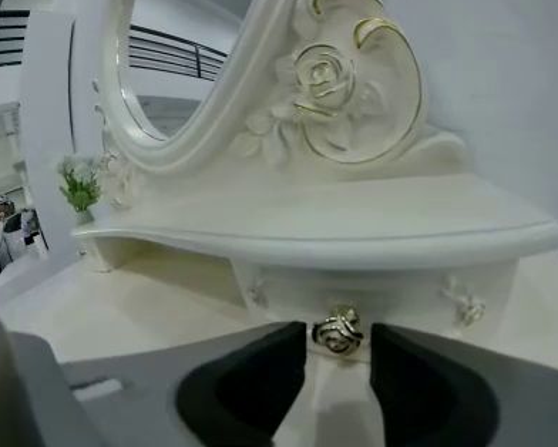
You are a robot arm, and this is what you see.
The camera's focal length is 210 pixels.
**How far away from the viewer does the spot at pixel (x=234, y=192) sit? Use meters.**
0.281 meters.

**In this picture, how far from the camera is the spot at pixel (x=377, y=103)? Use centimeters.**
15.3 centimeters.

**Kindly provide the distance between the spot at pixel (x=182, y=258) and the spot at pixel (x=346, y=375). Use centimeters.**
30.4 centimeters.

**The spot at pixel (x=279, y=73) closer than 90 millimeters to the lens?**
No.

